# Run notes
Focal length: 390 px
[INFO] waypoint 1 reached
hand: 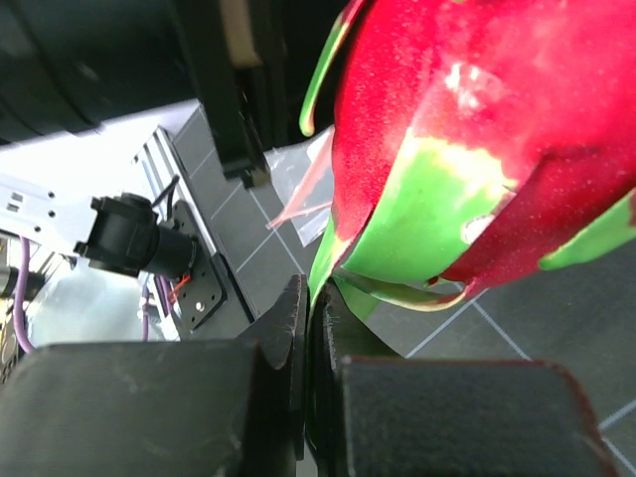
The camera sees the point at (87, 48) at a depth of 9 cm.
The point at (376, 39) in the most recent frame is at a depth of 8 cm.
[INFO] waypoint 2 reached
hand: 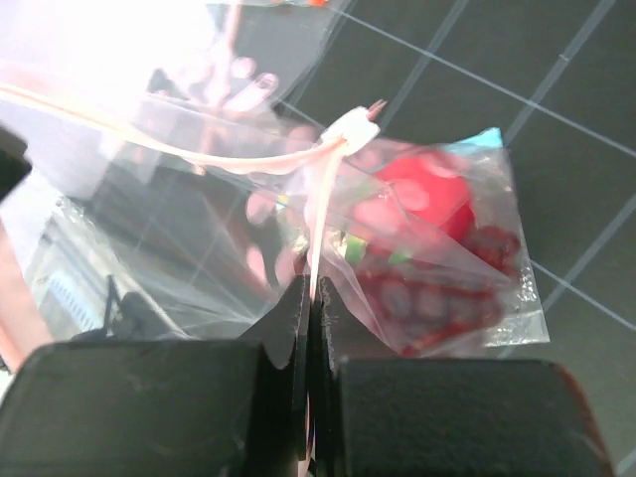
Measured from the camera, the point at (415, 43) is 36 cm away.
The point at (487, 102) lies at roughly 34 cm from the camera.
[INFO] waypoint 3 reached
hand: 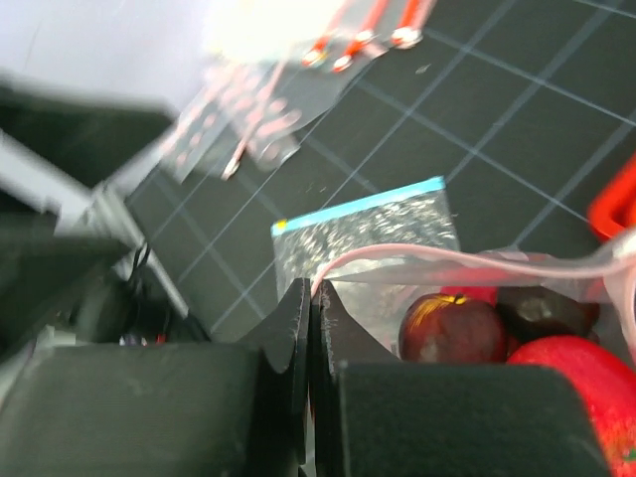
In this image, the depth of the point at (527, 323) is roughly 31 cm.
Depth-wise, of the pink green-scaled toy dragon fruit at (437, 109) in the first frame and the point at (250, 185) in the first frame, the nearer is the pink green-scaled toy dragon fruit at (437, 109) in the first frame.
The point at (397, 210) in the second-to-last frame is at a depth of 33 cm.
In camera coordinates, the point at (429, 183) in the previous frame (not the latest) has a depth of 33 cm.
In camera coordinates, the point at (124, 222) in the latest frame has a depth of 68 cm.
